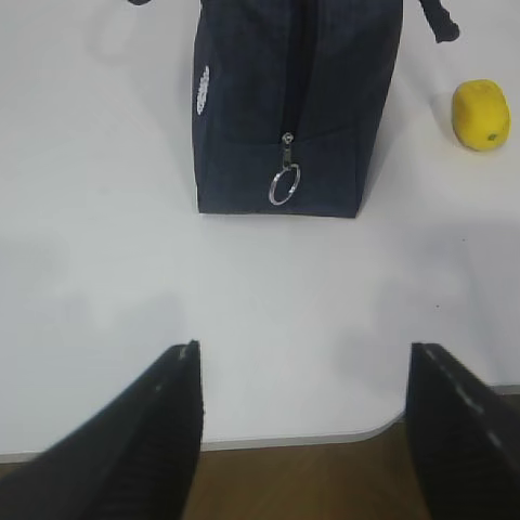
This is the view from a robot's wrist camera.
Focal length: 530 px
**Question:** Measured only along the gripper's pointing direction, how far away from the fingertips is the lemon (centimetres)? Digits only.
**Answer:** 37.3

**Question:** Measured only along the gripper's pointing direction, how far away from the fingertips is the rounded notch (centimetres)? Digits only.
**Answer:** 17.7

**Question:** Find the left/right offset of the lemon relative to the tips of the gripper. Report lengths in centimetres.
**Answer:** right by 15.8

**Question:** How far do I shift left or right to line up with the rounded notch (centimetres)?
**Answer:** right by 5.2

